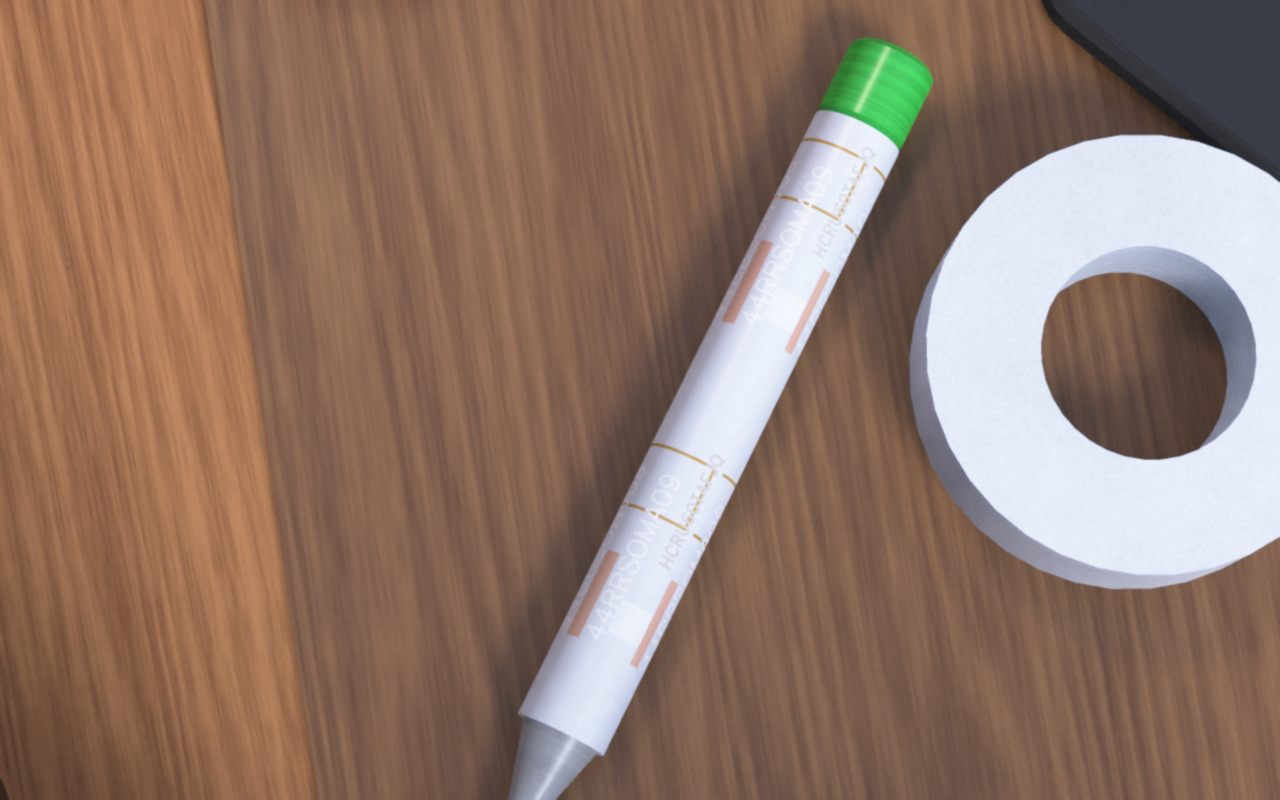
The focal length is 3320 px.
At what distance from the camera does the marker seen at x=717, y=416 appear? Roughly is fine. 488 millimeters
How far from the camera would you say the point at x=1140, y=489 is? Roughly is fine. 485 millimeters
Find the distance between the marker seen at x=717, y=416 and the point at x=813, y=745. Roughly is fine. 52 millimeters
